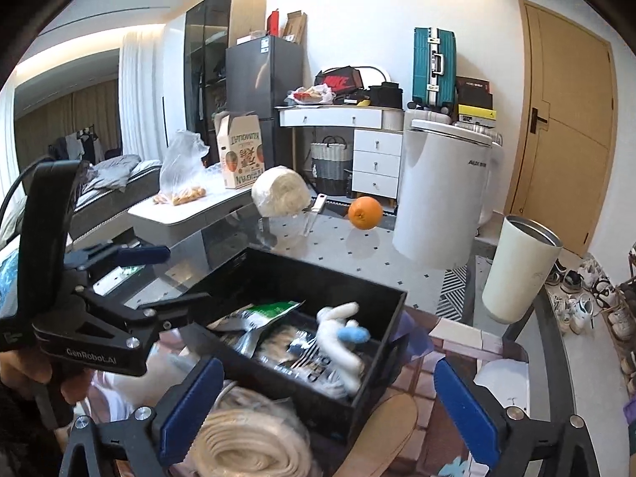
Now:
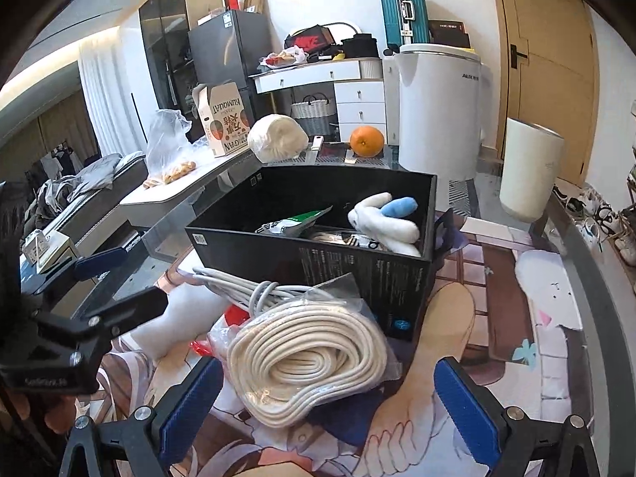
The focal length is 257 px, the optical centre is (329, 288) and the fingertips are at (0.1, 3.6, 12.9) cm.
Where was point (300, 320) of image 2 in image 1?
[244, 428]
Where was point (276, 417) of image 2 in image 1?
out of view
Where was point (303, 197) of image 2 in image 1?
[282, 283]
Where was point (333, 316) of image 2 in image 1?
[269, 432]
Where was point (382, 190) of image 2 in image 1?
[352, 298]
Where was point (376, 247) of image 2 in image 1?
[326, 366]
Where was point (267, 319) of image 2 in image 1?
[220, 417]
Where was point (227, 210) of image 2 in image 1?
[212, 285]
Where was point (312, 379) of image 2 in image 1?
[248, 469]
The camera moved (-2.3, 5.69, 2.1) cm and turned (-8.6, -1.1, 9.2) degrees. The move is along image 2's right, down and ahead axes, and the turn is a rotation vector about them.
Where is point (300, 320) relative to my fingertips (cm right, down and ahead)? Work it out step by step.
In image 1: (244, 428)
Lens distortion: too large to triangulate
Depth: about 12.8 cm
Right of the camera = (x - centre x) * depth / focal length = (300 - 329) * 12.8 / 257 = -1.4 cm
Down from the camera = (y - centre y) * depth / focal length = (320 - 288) * 12.8 / 257 = 1.6 cm
From the fingertips = (right, down, depth) - fingertips = (-1.4, 1.6, 12.8) - (0.1, 3.6, 12.9) = (-1.5, -2.0, -0.1) cm
Would the fingertips close on that exact spot? no
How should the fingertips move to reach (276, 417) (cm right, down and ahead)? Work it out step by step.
In image 1: out of view, so can't triangulate
Depth: about 12.8 cm
Right of the camera: about -3.0 cm
Down from the camera: about 7.2 cm
From the fingertips = (right, down, depth) - fingertips = (-3.0, 7.2, 12.8) - (0.1, 3.6, 12.9) = (-3.1, 3.6, -0.1) cm
Would the fingertips close on that exact spot? no
